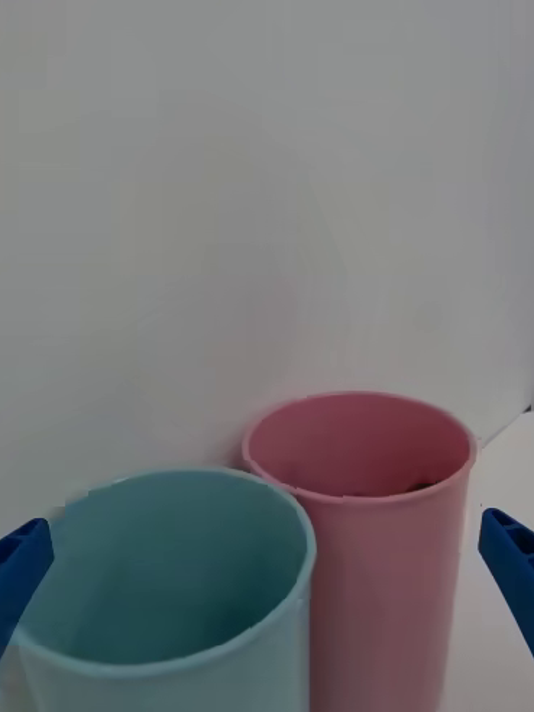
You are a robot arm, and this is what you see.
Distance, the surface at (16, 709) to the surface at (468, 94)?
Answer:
0.651 metres.
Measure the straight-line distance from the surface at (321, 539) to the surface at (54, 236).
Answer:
0.236 metres.
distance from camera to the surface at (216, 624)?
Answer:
0.393 metres.
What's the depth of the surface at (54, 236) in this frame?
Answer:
0.309 metres.
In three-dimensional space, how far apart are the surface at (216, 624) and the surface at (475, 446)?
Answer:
0.218 metres.
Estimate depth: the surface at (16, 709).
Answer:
0.353 metres.
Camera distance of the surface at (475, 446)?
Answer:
0.384 metres.
